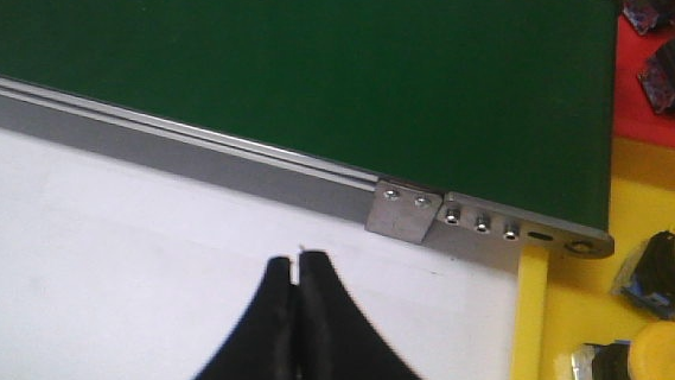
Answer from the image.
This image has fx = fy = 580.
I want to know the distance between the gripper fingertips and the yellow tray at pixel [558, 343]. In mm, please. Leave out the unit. 257
